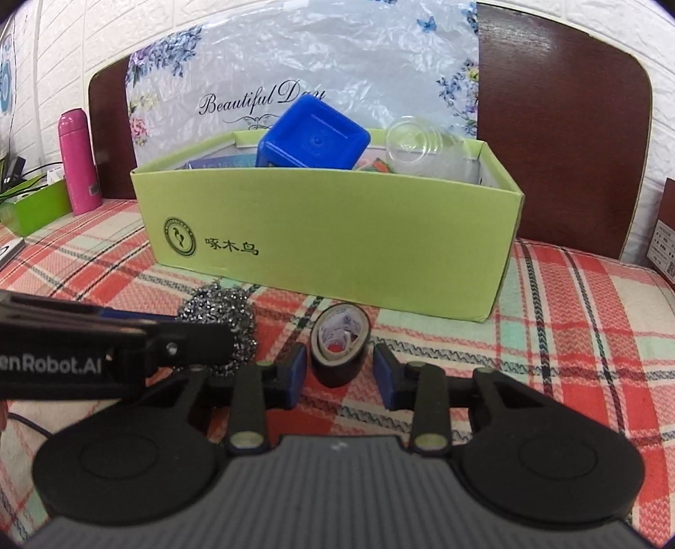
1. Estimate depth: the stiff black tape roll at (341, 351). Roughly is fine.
about 14 cm
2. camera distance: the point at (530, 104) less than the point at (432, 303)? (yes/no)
no
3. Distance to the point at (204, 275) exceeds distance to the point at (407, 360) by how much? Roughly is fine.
about 7 cm
